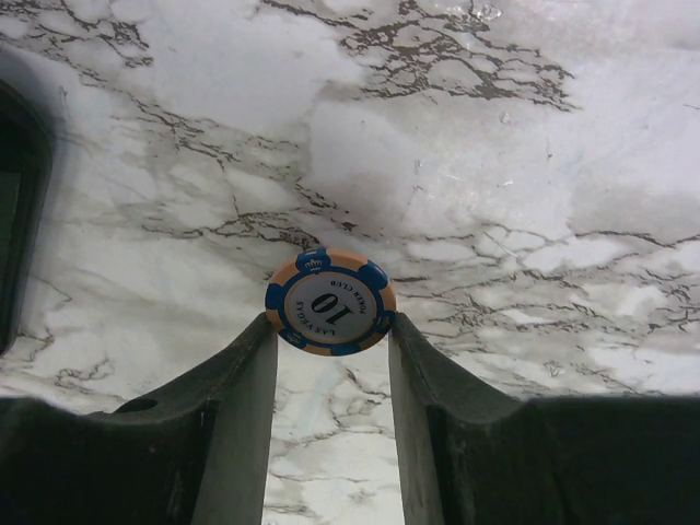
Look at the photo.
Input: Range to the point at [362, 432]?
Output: Approximately 21.9 cm
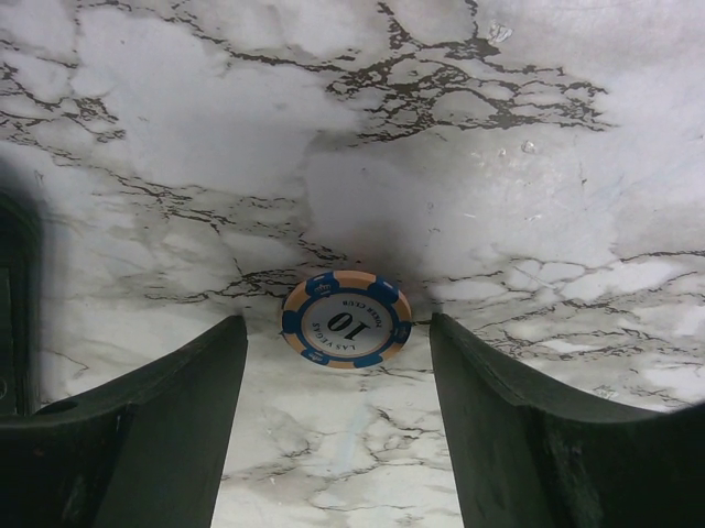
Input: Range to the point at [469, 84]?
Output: Approximately 10.2 cm
